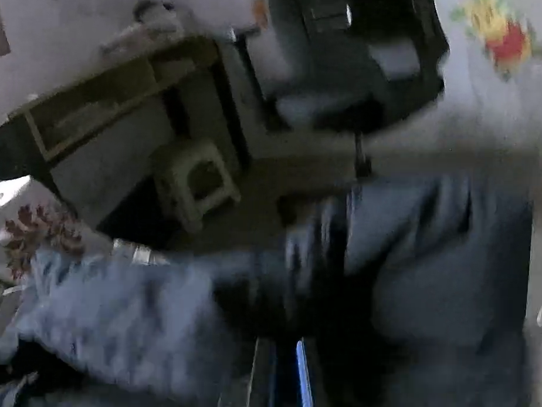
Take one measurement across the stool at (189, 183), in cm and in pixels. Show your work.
True size ≈ 30.9 cm
Edges: (159, 199), (226, 166)
Size in pixels = √((226 − 159)² + (199 − 166)²) = 75 px
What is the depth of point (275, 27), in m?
0.596
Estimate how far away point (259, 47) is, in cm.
142.7
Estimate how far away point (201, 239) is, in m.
1.349
